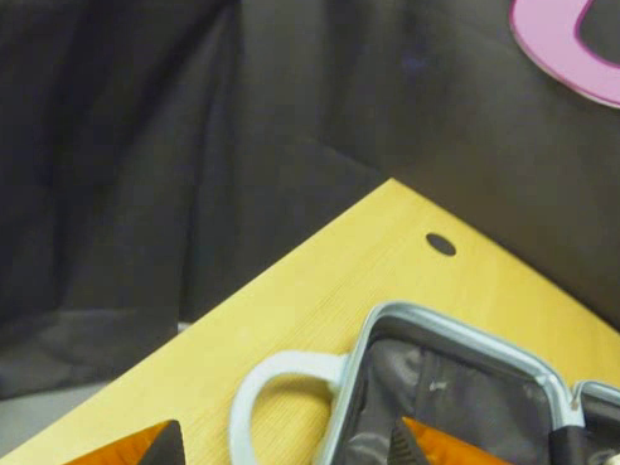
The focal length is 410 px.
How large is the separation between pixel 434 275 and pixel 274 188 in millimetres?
403

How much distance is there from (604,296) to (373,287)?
0.486 meters

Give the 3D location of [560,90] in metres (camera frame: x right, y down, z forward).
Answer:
(0.376, -0.252, 0.489)

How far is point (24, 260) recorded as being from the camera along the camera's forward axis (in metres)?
0.558

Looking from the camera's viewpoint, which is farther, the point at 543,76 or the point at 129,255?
the point at 129,255

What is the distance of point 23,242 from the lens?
53.9cm

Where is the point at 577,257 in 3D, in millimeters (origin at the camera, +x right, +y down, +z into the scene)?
(465, 39, 588)

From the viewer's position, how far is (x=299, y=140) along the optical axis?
0.737m

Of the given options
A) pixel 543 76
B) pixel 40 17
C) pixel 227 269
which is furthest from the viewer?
pixel 227 269

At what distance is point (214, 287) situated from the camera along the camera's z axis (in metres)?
0.943

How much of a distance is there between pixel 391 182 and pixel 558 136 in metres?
0.316

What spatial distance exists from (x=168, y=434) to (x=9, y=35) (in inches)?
21.08

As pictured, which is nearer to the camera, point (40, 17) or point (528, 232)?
point (40, 17)

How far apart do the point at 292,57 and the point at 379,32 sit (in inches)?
6.31

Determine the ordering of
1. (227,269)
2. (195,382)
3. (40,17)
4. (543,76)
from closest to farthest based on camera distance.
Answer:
(195,382)
(40,17)
(543,76)
(227,269)

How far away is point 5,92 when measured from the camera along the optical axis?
1.263 feet

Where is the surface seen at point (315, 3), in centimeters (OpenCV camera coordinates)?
(1.4, -45.1, 59.3)

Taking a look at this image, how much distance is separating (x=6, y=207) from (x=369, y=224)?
544 mm

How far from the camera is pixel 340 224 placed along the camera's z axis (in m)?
0.533

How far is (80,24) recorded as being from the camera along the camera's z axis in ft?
1.377

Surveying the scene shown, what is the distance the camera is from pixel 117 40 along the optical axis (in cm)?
48.7

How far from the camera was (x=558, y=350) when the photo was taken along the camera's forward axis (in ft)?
1.529

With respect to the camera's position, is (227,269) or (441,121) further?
(227,269)
